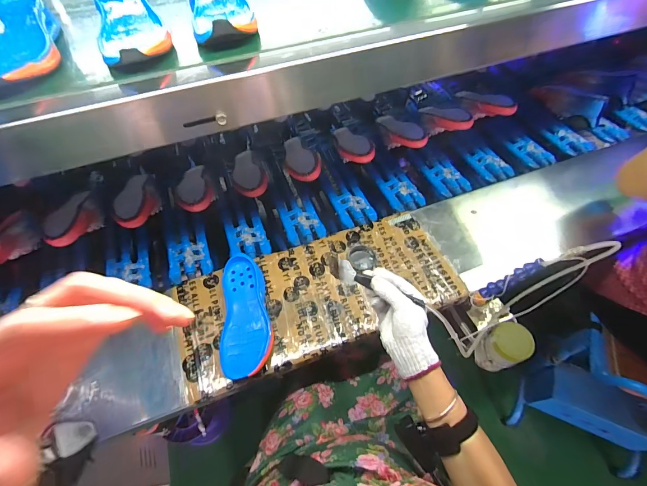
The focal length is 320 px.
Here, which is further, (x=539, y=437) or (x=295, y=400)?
(x=539, y=437)

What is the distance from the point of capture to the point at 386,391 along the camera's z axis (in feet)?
2.190

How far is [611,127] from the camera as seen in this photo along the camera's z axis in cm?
96.5

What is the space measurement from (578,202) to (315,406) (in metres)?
0.771

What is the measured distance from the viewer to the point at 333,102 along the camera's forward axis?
3.316 feet

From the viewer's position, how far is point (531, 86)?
1095mm

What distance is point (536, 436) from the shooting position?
3.606 ft

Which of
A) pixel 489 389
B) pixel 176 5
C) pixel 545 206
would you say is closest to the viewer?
pixel 176 5

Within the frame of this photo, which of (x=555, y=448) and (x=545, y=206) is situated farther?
(x=555, y=448)

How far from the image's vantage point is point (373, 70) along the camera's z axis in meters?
0.987

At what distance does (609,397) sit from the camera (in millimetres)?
916

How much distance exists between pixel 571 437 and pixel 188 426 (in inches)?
48.63

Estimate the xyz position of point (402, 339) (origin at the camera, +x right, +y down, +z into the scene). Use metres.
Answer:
(0.114, 0.140, 0.469)

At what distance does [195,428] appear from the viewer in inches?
40.56

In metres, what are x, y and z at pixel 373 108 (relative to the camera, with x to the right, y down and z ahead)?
(0.162, -0.434, 1.042)

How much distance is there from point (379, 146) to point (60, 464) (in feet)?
3.007

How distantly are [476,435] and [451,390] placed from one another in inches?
2.34

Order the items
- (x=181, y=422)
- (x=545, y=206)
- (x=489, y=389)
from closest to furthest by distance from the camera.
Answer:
(x=545, y=206)
(x=181, y=422)
(x=489, y=389)

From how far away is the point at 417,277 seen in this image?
683 mm

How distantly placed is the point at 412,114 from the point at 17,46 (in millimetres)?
933

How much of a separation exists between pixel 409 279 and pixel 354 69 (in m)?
0.674

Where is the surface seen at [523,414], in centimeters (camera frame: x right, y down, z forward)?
(69.1, 59.0, 111.5)
